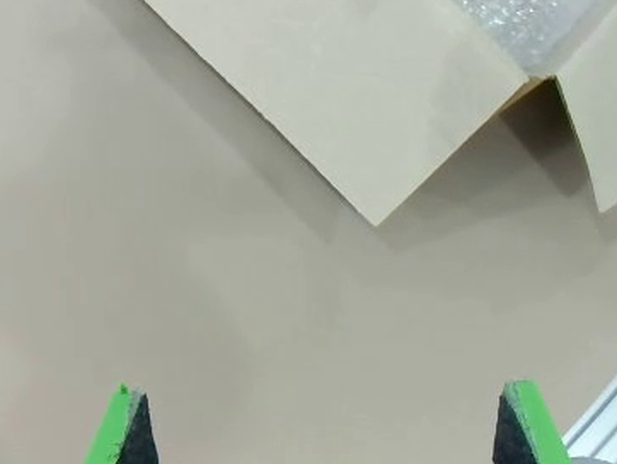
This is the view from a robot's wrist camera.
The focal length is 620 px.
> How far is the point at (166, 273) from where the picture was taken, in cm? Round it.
40 centimeters
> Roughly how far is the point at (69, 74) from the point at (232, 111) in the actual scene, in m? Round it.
0.12 meters
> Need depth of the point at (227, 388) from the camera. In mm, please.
395 millimeters
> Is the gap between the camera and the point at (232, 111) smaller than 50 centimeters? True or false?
true
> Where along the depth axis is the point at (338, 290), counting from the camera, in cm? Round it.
40 centimeters
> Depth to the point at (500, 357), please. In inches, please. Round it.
16 inches
